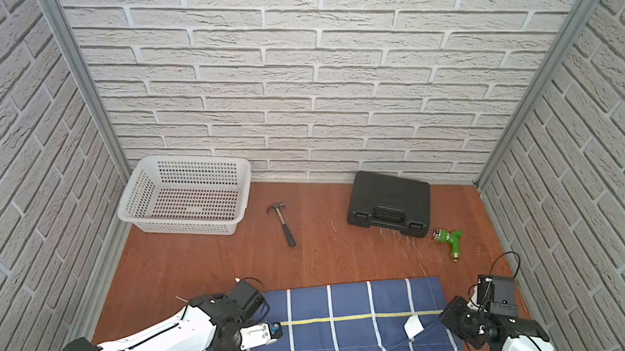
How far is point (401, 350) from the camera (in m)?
0.865
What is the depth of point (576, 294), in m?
0.860
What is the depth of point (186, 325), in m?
0.563
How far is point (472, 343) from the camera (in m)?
0.771
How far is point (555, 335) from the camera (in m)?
0.934
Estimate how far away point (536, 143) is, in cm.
100.8
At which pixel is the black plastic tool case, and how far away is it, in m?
(402, 204), 1.101 m
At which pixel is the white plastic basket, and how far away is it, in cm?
(167, 194), 119.0 cm
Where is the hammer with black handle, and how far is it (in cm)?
(278, 206), 115.0 cm
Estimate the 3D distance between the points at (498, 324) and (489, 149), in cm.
73.8
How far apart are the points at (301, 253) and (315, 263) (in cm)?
4.9
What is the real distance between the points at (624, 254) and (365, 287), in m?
0.531
